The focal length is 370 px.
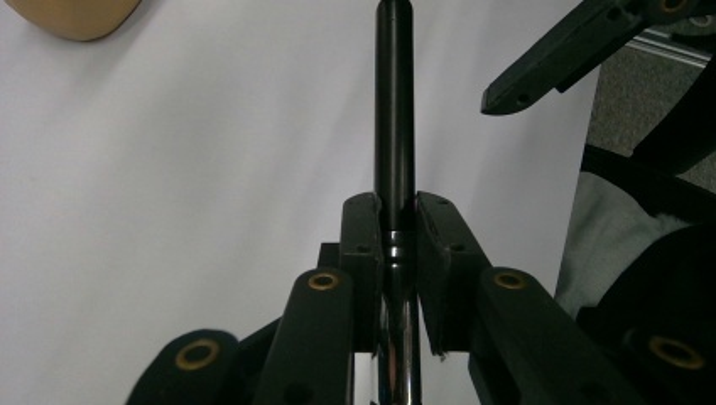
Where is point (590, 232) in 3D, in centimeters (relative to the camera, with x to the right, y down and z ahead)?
(19.6, 2.5, 30.8)

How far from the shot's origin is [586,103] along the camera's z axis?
0.730 feet

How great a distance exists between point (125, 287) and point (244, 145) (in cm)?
9.5

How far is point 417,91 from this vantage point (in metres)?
0.223

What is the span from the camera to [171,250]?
19.0 centimetres

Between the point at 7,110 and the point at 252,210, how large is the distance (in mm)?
162

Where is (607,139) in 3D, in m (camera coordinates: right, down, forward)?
(0.621, -0.158, 0.909)

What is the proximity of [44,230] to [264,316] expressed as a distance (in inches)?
5.00

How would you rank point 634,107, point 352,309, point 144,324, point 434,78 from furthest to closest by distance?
point 634,107
point 434,78
point 144,324
point 352,309

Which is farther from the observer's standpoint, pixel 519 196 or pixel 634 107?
pixel 634 107

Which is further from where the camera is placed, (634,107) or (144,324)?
(634,107)

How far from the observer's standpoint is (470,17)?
0.243 m

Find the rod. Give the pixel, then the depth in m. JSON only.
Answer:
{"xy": [394, 108], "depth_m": 0.091}

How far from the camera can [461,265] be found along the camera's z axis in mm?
72

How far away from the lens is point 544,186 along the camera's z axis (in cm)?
20.4

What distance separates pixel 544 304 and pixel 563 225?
0.512ft

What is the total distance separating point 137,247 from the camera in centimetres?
19.0

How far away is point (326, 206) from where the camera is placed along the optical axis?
198 mm
